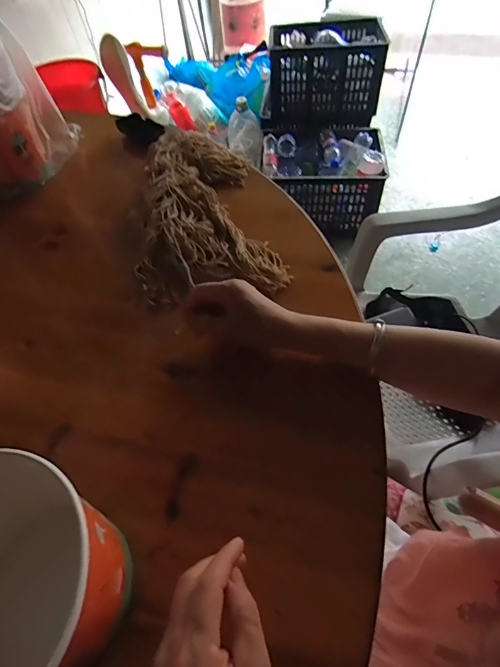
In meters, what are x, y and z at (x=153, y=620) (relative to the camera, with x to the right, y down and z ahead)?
(-0.078, 0.232, 0.308)

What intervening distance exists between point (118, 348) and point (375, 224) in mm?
582

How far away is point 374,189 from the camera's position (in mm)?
1446

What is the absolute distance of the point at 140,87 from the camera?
1.283 metres

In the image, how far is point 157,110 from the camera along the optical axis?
1366 millimetres

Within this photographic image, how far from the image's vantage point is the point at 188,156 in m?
0.616

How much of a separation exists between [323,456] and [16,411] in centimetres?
34.1

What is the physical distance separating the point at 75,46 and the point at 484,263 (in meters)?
1.855

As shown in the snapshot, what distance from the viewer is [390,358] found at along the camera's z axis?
1.271 ft

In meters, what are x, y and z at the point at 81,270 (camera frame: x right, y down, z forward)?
(-0.256, -0.096, 0.576)

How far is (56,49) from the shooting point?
60.45 inches

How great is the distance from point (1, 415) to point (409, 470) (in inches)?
24.91

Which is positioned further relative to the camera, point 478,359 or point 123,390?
point 123,390

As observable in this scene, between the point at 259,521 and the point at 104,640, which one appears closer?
the point at 104,640

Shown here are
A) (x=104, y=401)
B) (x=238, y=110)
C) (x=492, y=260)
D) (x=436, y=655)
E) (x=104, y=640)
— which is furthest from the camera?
(x=238, y=110)

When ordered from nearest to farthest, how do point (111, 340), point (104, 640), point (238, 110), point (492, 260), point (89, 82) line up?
point (104, 640)
point (111, 340)
point (89, 82)
point (492, 260)
point (238, 110)

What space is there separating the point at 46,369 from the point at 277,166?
128.6cm

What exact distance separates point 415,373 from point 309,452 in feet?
0.443

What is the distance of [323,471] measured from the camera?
1.214ft

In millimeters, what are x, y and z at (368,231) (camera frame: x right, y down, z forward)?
(247, -214, 796)

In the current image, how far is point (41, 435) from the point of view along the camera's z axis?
40.6 centimetres

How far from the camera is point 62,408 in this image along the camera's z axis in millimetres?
428

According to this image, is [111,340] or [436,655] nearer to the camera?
[436,655]
